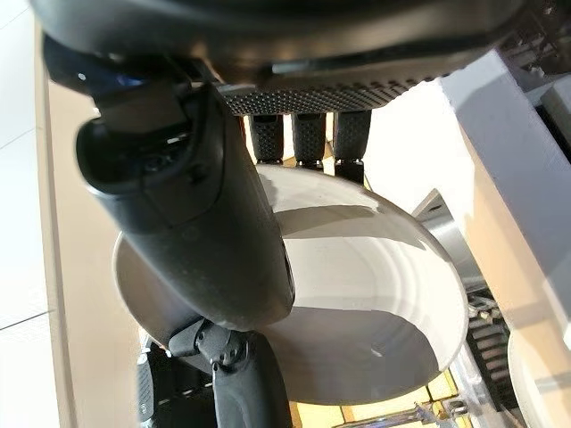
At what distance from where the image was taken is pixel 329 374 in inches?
8.02

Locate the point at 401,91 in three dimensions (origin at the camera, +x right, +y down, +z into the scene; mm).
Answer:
(32, -36, 75)

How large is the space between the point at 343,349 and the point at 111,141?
7.79 inches

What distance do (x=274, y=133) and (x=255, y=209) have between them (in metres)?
0.08

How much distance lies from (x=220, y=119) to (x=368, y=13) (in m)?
0.03

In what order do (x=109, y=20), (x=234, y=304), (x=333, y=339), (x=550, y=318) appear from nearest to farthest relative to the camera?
(x=109, y=20), (x=234, y=304), (x=550, y=318), (x=333, y=339)

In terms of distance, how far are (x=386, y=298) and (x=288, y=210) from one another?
8.5 centimetres

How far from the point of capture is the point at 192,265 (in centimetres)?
6.4

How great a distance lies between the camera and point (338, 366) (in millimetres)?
202

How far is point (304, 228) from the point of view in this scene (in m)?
0.14

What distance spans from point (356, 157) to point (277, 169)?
0.05 metres

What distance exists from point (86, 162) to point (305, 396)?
218mm

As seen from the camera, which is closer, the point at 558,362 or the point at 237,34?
the point at 237,34

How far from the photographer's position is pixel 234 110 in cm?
8.9

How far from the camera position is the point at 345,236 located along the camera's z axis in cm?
13.9

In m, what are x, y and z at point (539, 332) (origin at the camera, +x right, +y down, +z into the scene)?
(0.150, 0.064, 0.159)

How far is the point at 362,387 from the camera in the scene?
0.19m

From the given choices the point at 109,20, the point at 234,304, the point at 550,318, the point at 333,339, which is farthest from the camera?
the point at 333,339

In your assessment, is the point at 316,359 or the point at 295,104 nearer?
the point at 295,104

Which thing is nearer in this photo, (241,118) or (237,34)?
(237,34)

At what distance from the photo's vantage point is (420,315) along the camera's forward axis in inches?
6.23

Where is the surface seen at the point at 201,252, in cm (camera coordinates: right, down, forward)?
(-1.9, 0.7, 6.2)

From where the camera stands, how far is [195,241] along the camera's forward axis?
5.9 centimetres
